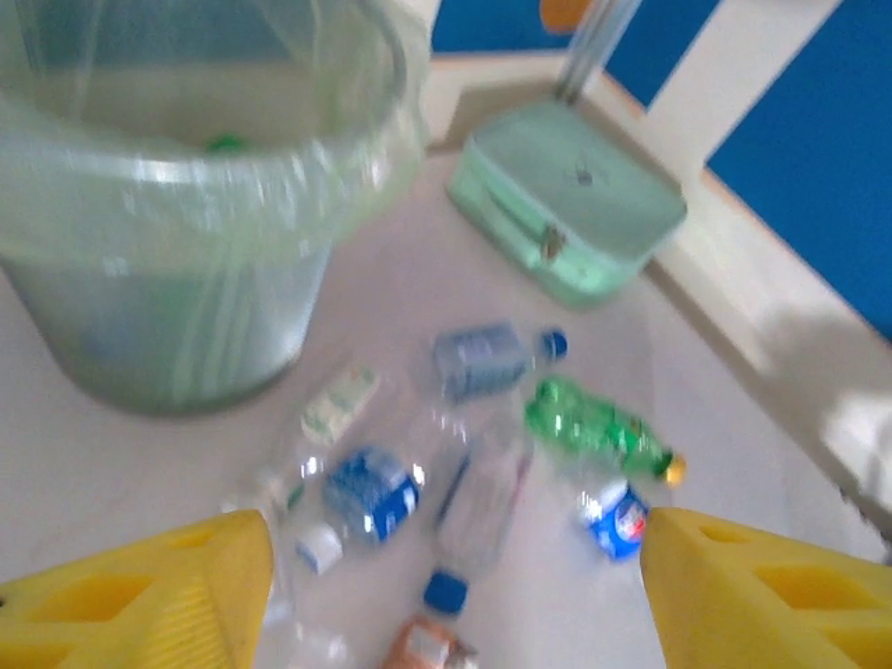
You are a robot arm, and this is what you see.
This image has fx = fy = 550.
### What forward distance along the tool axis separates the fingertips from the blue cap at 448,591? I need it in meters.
The fingertips would draw level with the blue cap at 448,591 after a forward move of 0.21 meters.

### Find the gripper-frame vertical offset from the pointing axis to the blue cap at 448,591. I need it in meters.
The up/down move of the end effector in its own frame that lines it up with the blue cap at 448,591 is 0.27 meters down.

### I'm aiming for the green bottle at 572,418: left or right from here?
With respect to the fingers, the green bottle at 572,418 is located on the right.

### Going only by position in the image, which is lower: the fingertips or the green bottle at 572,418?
In the image, the fingertips appear lower than the green bottle at 572,418.

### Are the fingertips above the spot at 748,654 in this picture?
Yes.

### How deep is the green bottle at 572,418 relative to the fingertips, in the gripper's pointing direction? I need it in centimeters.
Along where the gripper points, the separation between its tips and the green bottle at 572,418 is 36 centimeters.

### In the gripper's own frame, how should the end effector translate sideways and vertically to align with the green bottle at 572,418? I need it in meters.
The alignment correction needed for the green bottle at 572,418 in gripper coordinates is 0.11 meters right and 0.22 meters down.

